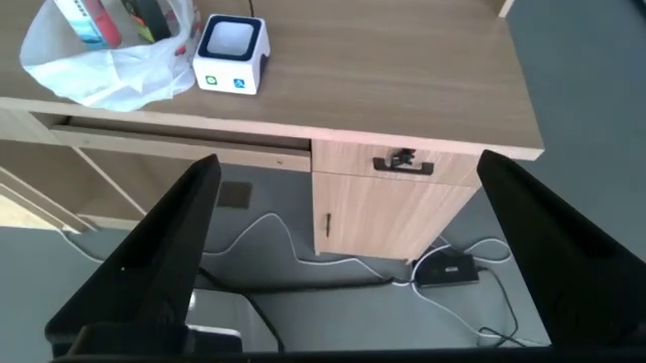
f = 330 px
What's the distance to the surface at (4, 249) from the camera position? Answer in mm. 980 millimeters
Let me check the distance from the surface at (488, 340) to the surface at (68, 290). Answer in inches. 50.6 inches
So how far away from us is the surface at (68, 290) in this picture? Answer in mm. 934 millimeters
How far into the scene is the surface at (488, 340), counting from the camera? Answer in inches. 41.0 inches
